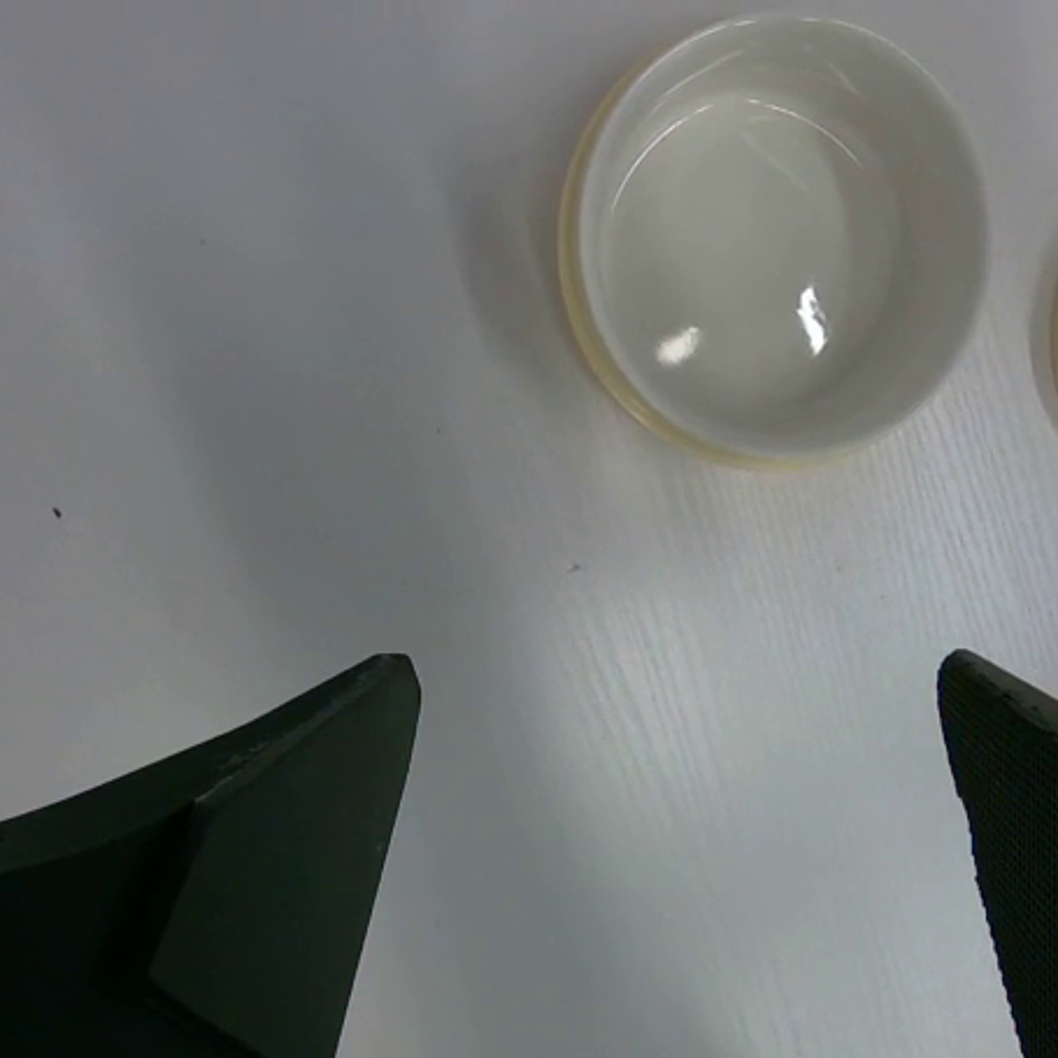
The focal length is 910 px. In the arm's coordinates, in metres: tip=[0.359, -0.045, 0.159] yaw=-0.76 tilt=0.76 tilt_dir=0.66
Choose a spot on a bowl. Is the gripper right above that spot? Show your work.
Bowl: pixel (773, 226)
Where the gripper would land: (608, 564)
Error right in the image ≈ 0.049 m
Error up in the image ≈ 0.102 m
Image right, in the arm's axes = (cos(yaw), sin(yaw)) = (cos(-0.76), sin(-0.76)) = (0.725, -0.689)
Image up, in the arm's axes = (-sin(yaw), cos(yaw)) = (0.689, 0.725)
Move = error right · image right + error up · image up = 0.049 · (0.725, -0.689) + 0.102 · (0.689, 0.725) = (0.106, 0.040) m
Target = tip + move = (0.359, -0.045) + (0.106, 0.040) = (0.465, -0.005) m
Distance to move = √(0.106² + 0.040²) = 0.113 m
Lined up (within 0.02 m)? 0.113 ≥ 0.02, so no
